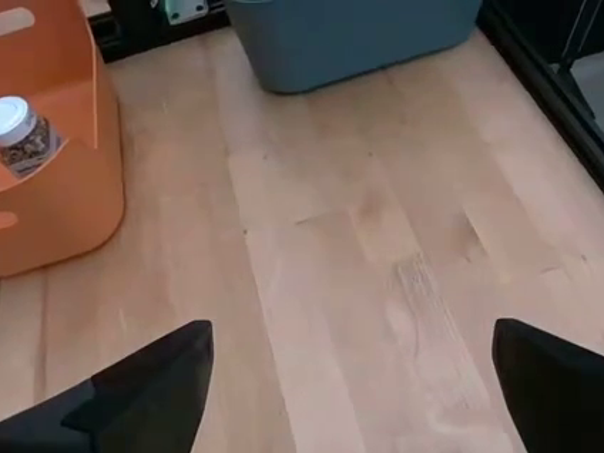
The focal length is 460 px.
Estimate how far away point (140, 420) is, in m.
0.07
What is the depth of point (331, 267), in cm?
38.5
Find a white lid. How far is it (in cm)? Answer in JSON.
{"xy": [4, 120], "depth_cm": 36.6}
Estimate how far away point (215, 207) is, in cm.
43.2
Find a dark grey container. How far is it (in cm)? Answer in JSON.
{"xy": [315, 42], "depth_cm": 42.7}
